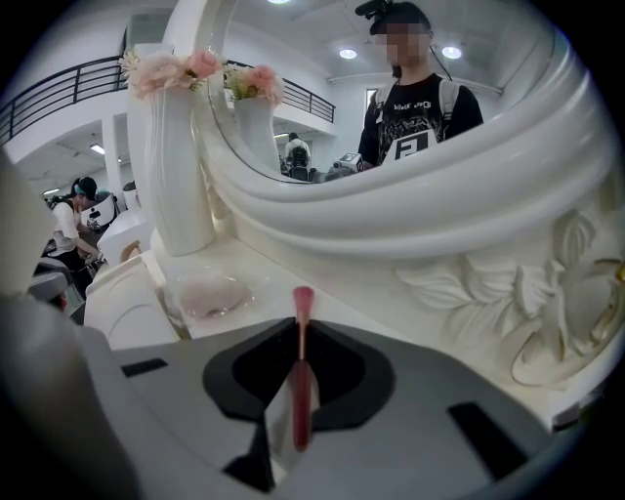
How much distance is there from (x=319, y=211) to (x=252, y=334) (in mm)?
85

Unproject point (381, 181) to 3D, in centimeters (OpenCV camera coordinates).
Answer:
(3.6, -3.4, 6.3)

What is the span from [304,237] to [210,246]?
0.588 feet

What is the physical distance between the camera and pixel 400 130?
316 mm

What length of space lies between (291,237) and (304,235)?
0.014 meters

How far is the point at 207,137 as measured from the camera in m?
0.160

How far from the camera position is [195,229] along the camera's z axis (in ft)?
0.609

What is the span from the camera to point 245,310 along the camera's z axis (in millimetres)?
120

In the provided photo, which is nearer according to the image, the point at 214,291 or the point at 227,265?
the point at 214,291

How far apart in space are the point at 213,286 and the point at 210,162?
0.549ft

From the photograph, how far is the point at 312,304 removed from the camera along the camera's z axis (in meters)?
0.129

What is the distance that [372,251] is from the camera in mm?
78

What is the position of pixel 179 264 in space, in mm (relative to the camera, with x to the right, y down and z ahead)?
(-183, 19, 172)

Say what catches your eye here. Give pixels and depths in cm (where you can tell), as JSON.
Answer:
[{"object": "small glass dish", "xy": [206, 293]}, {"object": "thin pink makeup stick", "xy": [302, 371], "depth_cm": 9.3}]

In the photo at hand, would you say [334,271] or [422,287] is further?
[334,271]

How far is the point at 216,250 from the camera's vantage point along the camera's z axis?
20.0cm

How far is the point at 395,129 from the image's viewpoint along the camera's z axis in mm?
329

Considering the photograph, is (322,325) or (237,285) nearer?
(322,325)
